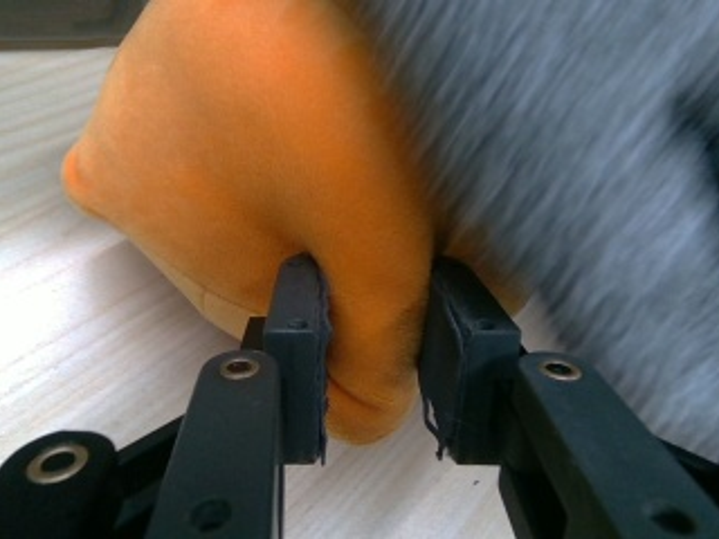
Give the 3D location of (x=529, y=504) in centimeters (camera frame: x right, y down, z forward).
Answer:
(2.5, 3.4, 7.2)

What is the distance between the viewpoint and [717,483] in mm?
65

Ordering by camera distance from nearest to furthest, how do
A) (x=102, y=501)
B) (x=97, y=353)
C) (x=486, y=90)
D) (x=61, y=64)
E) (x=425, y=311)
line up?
1. (x=102, y=501)
2. (x=486, y=90)
3. (x=425, y=311)
4. (x=97, y=353)
5. (x=61, y=64)

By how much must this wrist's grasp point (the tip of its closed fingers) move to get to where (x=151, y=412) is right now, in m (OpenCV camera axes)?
(-0.063, 0.034, 0.024)

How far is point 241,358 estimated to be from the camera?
0.074 m

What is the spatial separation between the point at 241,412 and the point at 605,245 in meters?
0.075

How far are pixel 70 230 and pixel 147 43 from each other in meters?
0.082

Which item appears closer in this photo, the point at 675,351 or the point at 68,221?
the point at 675,351

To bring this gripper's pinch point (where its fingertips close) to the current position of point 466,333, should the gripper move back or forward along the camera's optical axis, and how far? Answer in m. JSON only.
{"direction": "back", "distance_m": 0.035}

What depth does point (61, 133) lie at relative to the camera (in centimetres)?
17.1

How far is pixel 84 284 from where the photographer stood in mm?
148

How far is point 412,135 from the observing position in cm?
8.8

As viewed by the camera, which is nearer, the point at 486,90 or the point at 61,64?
the point at 486,90

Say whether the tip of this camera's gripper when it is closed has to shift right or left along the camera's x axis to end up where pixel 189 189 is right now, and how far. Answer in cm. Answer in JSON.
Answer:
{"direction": "left", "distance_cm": 4.6}

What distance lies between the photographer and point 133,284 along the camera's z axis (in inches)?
6.06

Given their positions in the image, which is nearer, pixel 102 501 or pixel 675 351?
pixel 102 501

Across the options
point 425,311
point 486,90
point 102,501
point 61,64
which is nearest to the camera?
point 102,501

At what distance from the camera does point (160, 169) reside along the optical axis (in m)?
0.121

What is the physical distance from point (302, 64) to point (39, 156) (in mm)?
129

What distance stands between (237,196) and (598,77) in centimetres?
7.4

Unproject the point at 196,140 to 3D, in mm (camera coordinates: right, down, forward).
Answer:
(-39, -31, 115)

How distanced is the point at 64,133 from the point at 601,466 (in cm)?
19.1

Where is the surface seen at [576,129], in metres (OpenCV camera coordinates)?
(0.040, -0.026, 0.093)

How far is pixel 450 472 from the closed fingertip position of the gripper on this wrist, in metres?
0.082

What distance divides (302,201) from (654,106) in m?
0.070

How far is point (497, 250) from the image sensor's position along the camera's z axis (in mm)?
89

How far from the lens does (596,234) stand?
96mm
